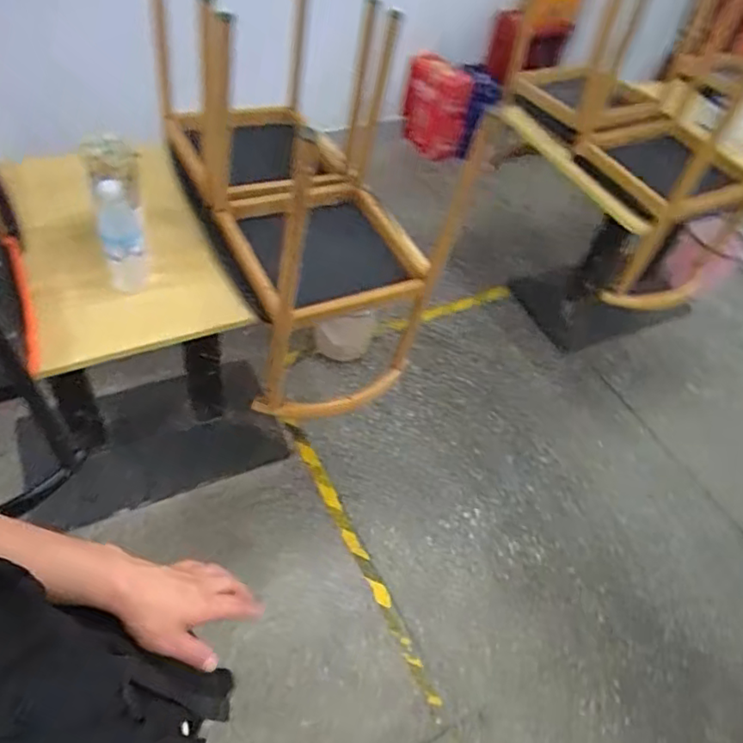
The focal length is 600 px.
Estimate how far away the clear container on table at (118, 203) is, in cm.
98.6
